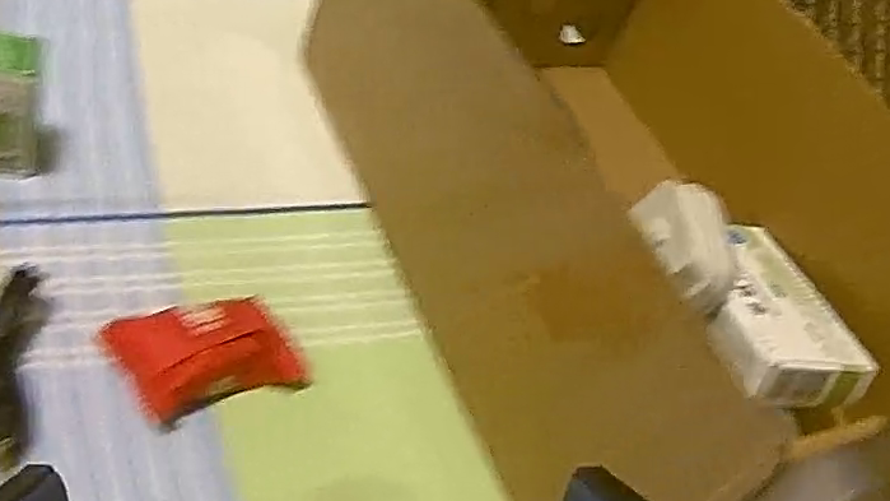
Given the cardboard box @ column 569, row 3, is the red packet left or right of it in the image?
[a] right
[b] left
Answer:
[b] left
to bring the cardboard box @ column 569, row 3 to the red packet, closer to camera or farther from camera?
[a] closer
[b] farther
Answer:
[a] closer
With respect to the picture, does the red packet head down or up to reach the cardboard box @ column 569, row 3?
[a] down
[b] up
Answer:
[b] up
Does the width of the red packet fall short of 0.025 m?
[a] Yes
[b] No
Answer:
[b] No
